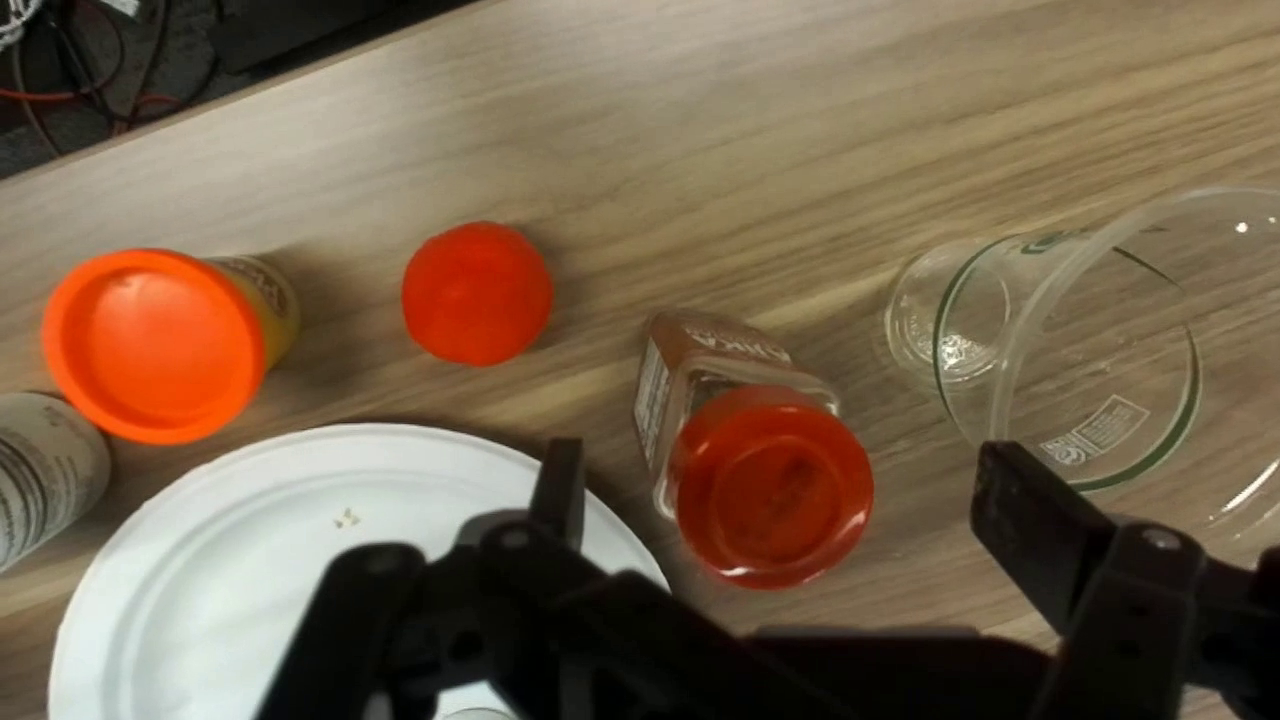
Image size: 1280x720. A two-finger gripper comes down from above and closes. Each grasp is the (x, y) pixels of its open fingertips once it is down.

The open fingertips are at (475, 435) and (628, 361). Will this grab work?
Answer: No

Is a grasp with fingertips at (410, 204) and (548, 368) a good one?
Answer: No

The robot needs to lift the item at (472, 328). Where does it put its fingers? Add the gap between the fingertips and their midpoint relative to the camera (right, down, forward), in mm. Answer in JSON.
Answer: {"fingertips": [[480, 197], [482, 377]], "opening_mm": 57, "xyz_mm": [-51, -23, 229]}

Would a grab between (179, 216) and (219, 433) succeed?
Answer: Yes

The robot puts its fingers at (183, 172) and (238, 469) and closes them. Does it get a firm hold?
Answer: Yes

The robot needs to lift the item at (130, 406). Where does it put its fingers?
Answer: [[136, 209], [271, 433]]

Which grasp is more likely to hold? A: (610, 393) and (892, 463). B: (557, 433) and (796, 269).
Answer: A

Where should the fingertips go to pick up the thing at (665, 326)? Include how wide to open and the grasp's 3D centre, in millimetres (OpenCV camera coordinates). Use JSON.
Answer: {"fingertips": [[623, 528], [860, 382]], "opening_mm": 70, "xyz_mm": [25, 23, 185]}

